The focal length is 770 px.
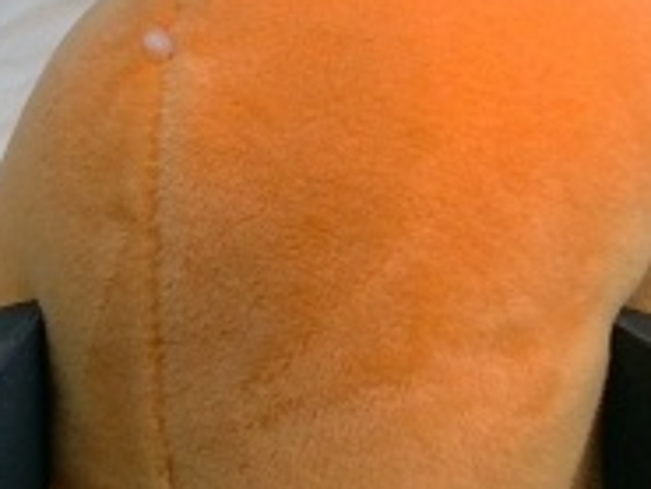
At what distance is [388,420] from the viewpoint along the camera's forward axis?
0.070 m

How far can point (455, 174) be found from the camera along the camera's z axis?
7.1cm

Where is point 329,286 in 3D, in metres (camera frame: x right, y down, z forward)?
(0.000, 0.004, 0.070)

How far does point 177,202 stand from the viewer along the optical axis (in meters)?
0.072

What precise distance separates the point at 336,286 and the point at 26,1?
0.673ft

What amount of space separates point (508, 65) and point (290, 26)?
0.82 inches

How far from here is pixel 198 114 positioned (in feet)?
0.241

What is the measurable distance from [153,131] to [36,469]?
0.040m

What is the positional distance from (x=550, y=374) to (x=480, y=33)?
0.033 m

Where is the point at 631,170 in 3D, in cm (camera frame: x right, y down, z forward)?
(3.0, -0.7, 7.9)

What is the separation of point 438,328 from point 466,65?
2.5 cm

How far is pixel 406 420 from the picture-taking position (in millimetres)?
71

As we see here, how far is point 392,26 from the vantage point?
75 mm

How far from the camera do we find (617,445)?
0.082m

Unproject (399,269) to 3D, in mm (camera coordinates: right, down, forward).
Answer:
(6, 2, 70)

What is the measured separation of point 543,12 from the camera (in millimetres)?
78

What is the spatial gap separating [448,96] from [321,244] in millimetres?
18

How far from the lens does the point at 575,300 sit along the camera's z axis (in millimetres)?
76
